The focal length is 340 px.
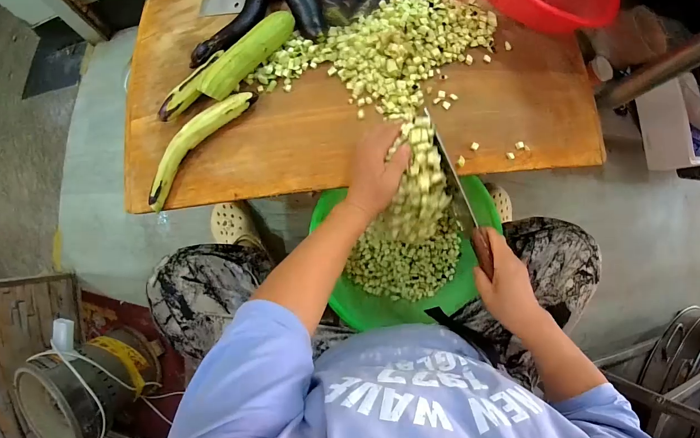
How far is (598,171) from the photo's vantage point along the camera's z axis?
0.86 m

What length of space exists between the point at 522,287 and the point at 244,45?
19.86 inches

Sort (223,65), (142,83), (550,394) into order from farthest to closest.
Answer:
(142,83) > (223,65) > (550,394)

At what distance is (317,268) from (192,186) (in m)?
0.26

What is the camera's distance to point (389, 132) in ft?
1.41

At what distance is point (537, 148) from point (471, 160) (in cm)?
13.3

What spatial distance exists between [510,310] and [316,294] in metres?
0.23

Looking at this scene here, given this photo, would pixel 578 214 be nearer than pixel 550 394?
No

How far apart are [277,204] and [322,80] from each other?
42.6 cm

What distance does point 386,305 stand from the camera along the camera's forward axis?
2.209 ft

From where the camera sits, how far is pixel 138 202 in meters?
0.48

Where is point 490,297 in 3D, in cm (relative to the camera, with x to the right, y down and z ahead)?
(17.3, 9.9, 39.4)

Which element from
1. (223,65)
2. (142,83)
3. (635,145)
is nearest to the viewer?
(223,65)

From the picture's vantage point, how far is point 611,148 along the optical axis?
800 mm

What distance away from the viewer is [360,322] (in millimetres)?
586

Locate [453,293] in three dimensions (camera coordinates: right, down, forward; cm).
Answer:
(21.5, 15.8, 68.6)

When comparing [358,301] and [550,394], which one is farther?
[358,301]

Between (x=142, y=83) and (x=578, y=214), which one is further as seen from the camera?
(x=578, y=214)

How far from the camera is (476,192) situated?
2.090ft

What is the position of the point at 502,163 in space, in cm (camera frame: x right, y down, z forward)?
(24.4, -8.9, 50.9)

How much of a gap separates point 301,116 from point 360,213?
0.18 metres

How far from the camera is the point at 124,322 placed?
801mm

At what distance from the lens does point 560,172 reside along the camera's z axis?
0.87m
